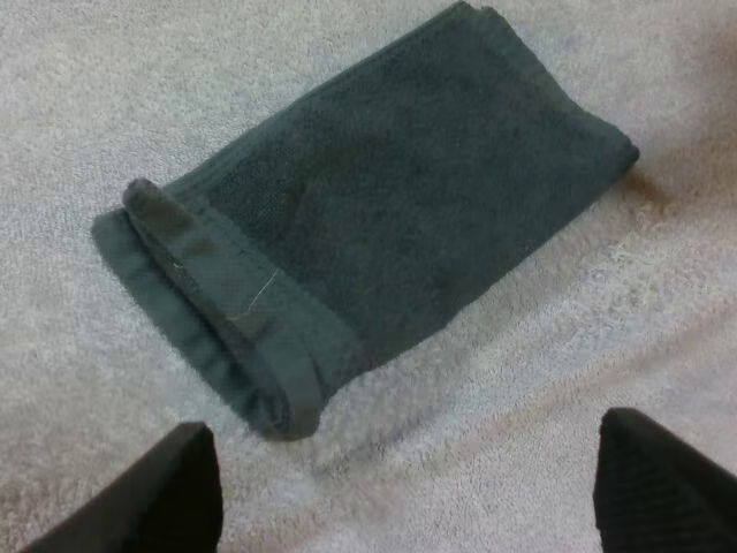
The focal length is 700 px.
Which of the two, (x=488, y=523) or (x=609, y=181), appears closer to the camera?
(x=488, y=523)

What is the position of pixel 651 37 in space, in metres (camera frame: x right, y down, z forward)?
(0.180, -0.169, 0.474)

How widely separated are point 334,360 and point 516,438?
0.328 feet

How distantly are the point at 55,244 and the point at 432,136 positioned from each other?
204mm

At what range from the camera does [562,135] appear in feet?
1.393

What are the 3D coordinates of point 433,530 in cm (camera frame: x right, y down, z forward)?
(2.4, 11.2, 32.7)

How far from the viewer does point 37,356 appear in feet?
1.006

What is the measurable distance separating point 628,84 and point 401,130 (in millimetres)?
164

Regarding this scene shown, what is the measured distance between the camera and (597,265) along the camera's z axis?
0.401m

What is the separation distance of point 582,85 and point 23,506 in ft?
1.247

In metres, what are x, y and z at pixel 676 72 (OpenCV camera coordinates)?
(0.195, -0.144, 0.469)

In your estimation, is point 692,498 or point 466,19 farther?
point 466,19

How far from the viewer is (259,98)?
37.9cm

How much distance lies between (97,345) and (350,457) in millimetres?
125

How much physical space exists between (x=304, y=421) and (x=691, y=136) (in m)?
0.310

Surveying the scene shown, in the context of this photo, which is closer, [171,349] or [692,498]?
[692,498]

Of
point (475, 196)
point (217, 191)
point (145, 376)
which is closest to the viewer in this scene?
point (145, 376)

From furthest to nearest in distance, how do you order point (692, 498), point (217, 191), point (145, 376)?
point (217, 191) → point (145, 376) → point (692, 498)

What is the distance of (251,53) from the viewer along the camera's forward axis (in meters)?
0.386

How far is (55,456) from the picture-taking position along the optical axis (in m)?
0.295

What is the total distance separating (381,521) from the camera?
12.68 inches

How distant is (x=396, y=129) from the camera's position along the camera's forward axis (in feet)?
1.291

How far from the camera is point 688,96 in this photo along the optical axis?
46.4 cm
